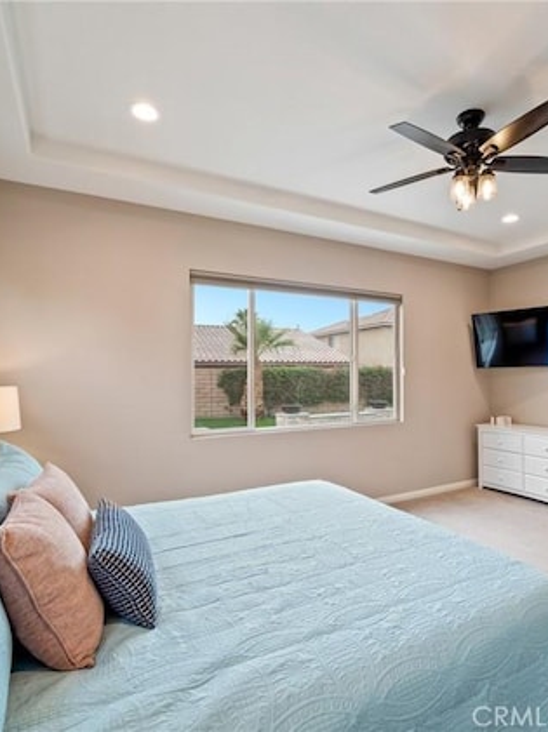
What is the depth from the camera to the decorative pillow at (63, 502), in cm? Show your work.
Edges: (32, 483), (90, 542)
Physical size across the line of sight ~ 30.3 cm
Apparent size = sqrt((90 - 32)**2 + (542 - 483)**2) = 83 px
Focal length ~ 440 px
Distance from the camera = focal length * physical size / apparent size = 440 * 30.3 / 83 = 160.6 cm
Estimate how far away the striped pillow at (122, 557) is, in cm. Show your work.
Edges: (116, 504), (126, 623)
Physical size across the line of sight ~ 35.6 cm
Apparent size = sqrt((126 - 116)**2 + (623 - 504)**2) = 119 px
Distance from the camera = focal length * physical size / apparent size = 440 * 35.6 / 119 = 131.6 cm
